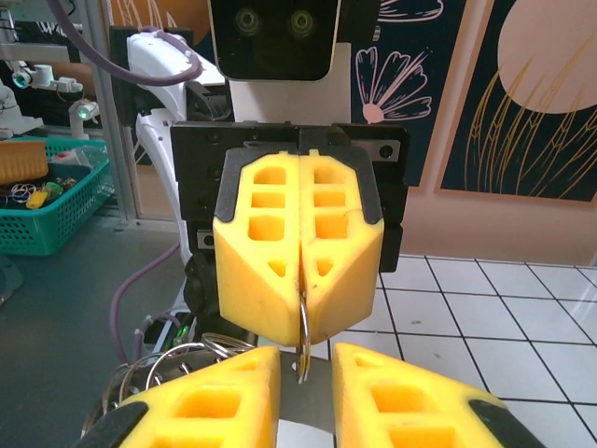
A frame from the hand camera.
**Length of the straight line joining pixel [462, 196] and pixel [66, 105]? [cm] Answer in JSON.**
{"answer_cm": 119.0}

**i need the depth for pixel [385, 202]
[cm] Answer in JSON.**
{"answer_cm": 16.7}

**Could you work out the distance between pixel [199, 200] and pixel [400, 74]? [cm] Answer in JSON.**
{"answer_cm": 57.0}

**Find the distance between pixel [462, 196] and the camera. [cm] Answer in JSON.**
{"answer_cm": 73.1}

**What's the depth of pixel [323, 92] in this frame? [cm] Answer in JSON.**
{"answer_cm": 15.8}

**Of pixel [290, 343] and pixel [66, 105], which sits deeper in the scene? Answer in JSON.**
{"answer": "pixel [66, 105]"}

**In this picture, how far from the camera is pixel [400, 74]? [cm] Answer in JSON.**
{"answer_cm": 62.4}

**What's the z-distance of pixel [199, 200] from the camera? [cm] Answer in JSON.**
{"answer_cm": 16.0}

